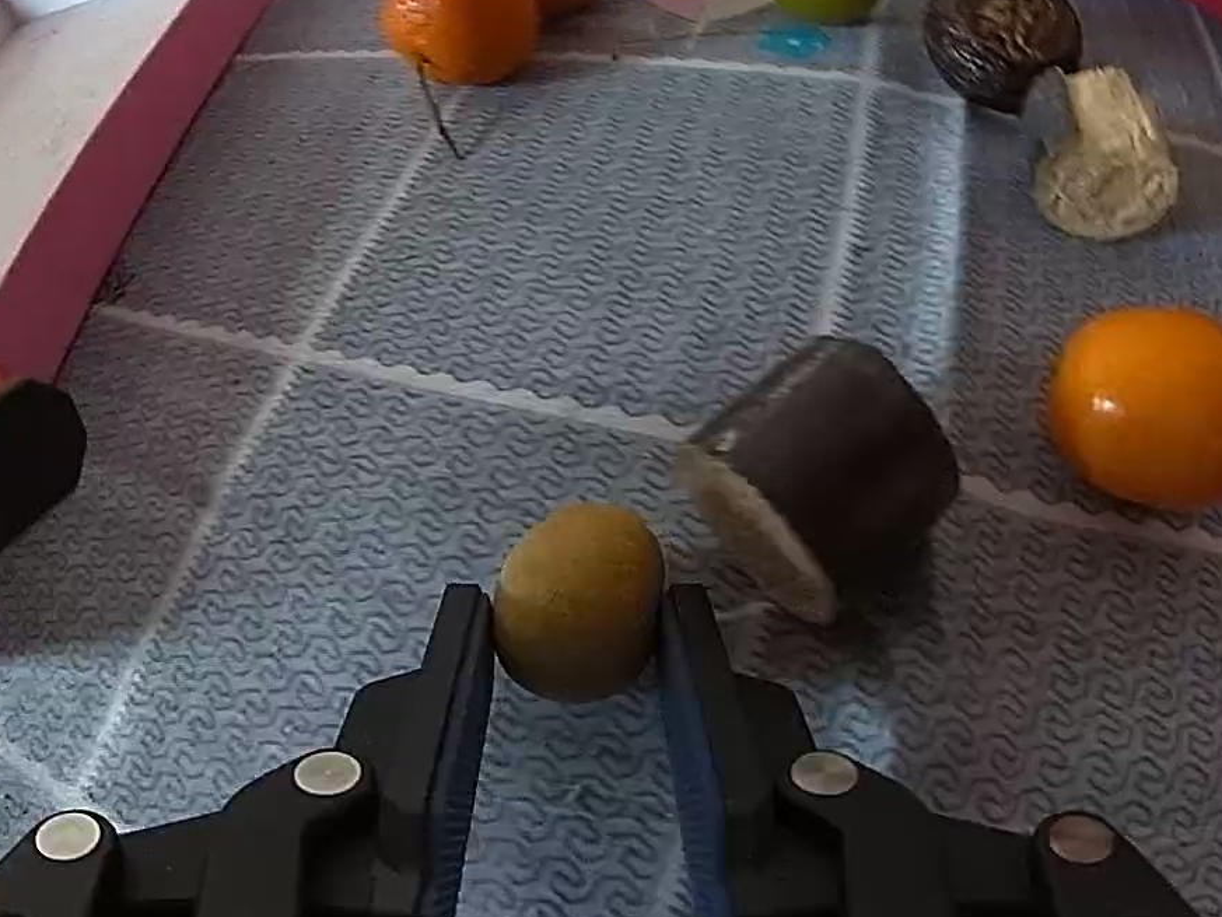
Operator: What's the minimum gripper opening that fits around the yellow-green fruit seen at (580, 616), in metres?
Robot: 0.022
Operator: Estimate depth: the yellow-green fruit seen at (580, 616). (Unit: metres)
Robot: 0.109
